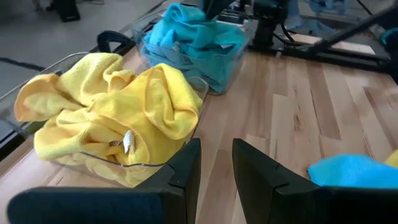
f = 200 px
The lateral move that lines the hand up with the leftover teal cloth near column 348, row 171 is 21.6 centimetres right.
To point straight at the leftover teal cloth near column 348, row 171, the robot's hand shifts in its camera picture down.
Counting only the direction the gripper points, the leftover teal cloth near column 348, row 171 is ahead of the jaw tips by 16.2 centimetres.
